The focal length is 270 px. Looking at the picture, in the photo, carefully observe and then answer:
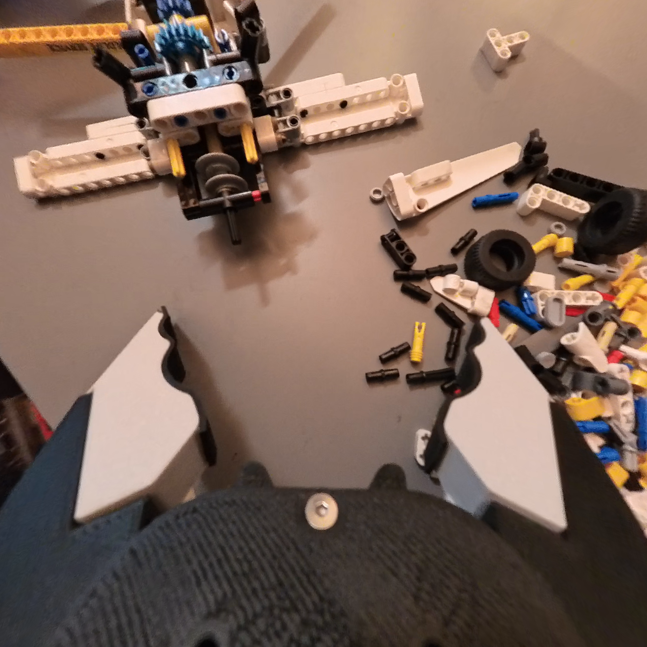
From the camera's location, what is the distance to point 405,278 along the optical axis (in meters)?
0.147

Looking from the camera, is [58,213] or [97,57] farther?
[58,213]

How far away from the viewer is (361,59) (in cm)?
17.6

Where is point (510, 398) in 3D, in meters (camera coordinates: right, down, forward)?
(0.053, 0.021, 0.078)

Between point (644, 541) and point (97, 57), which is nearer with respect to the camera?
point (644, 541)

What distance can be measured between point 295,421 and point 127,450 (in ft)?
0.262

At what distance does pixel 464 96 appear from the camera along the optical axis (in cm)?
16.9

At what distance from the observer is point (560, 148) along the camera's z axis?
0.161 meters

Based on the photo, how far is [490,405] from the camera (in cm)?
7.5

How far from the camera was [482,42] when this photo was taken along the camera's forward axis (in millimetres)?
177

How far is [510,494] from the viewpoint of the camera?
0.184 ft

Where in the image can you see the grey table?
(297, 350)

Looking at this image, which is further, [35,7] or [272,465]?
[35,7]

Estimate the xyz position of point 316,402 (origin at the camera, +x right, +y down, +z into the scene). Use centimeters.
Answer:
(-0.4, 4.0, 13.6)

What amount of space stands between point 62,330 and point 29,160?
3.91 inches

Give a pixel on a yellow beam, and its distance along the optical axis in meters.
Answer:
[59, 35], 0.140 meters

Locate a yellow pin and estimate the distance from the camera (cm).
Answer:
(417, 341), 13.6 cm

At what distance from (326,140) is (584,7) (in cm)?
20.0

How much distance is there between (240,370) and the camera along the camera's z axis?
0.140 metres

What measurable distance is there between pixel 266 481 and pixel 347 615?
0.085 feet

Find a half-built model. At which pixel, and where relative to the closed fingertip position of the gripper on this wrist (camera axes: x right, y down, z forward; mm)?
(210,122), offset (-48, -70, -38)
